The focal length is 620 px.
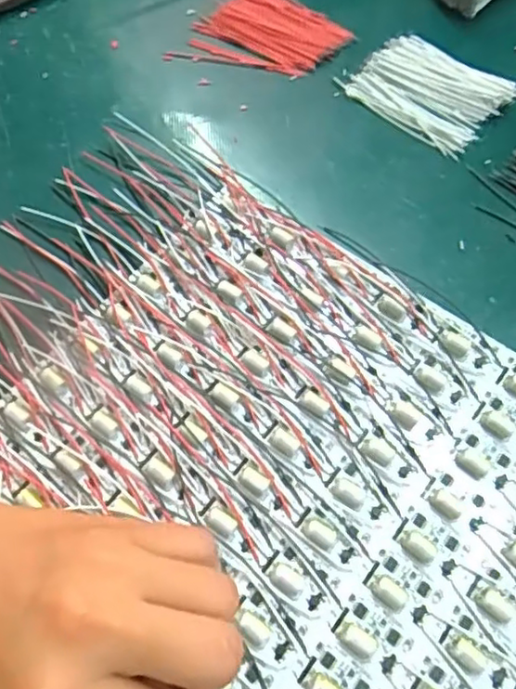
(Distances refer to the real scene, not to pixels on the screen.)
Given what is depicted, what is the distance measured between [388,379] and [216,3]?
28.9cm

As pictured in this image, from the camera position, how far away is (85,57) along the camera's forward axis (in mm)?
409

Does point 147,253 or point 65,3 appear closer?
point 147,253

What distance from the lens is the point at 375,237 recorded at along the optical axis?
341mm

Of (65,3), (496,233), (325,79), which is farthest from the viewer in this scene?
(65,3)

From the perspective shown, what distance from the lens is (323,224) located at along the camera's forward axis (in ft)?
1.126

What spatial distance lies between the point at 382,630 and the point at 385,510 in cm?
4.7

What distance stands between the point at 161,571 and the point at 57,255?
0.192m

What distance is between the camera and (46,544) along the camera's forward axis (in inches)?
8.22

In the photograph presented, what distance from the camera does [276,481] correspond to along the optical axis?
279mm

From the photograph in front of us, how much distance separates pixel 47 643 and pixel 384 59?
36.4cm

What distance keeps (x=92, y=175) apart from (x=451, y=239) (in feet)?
0.678

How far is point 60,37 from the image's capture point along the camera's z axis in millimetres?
416

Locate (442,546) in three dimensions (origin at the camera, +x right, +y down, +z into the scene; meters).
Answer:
(0.078, 0.085, 0.268)

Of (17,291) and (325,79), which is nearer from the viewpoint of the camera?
(17,291)

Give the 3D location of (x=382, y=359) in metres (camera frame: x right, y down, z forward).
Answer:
(0.061, 0.007, 0.305)

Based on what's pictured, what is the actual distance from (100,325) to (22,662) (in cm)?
16.5

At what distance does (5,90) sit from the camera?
1.290 feet

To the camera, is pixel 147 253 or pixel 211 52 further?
pixel 211 52

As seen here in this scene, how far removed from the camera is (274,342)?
0.308 meters

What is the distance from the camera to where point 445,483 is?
27.9 centimetres

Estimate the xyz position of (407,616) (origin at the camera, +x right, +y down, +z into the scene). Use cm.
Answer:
(6.0, 10.9, 25.7)

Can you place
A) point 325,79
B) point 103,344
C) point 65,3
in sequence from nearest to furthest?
point 103,344, point 325,79, point 65,3
